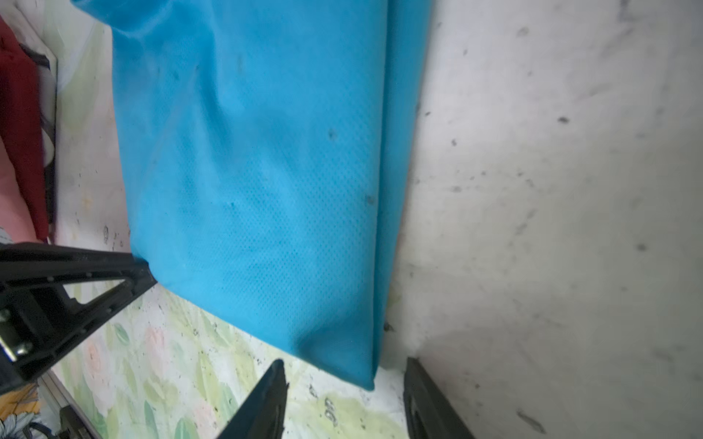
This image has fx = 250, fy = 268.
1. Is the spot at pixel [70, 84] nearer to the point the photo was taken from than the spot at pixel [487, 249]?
no
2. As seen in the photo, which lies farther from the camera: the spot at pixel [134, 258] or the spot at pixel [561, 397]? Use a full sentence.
Of the spot at pixel [134, 258] and the spot at pixel [561, 397], the more remote from the camera is the spot at pixel [134, 258].
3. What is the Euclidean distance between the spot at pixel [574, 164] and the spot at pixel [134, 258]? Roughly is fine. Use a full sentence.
Measured in 3D, the distance from the spot at pixel [574, 164] to the spot at pixel [134, 258] is 9 inches.
